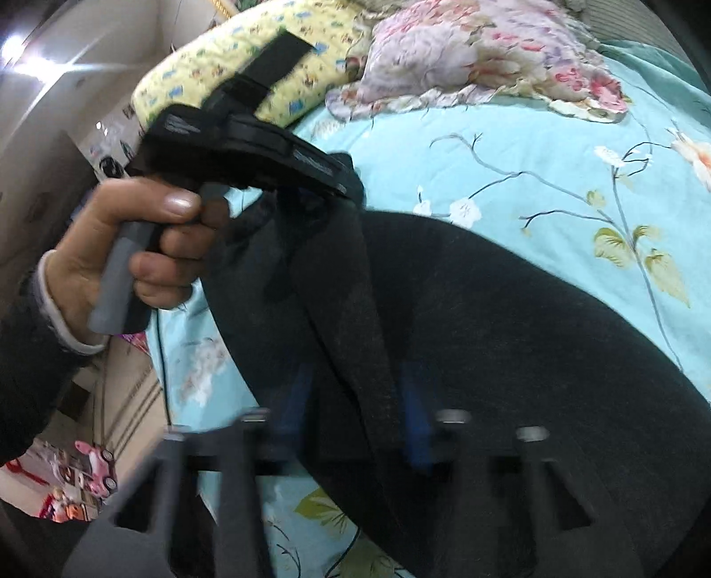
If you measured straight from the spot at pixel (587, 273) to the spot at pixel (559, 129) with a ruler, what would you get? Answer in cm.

17.5 cm

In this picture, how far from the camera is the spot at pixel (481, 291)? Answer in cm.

14.3 cm

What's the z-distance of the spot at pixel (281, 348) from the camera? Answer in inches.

7.0 in

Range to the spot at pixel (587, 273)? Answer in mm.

112 mm

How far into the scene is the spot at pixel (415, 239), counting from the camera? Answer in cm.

17.8 cm

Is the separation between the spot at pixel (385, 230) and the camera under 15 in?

Yes

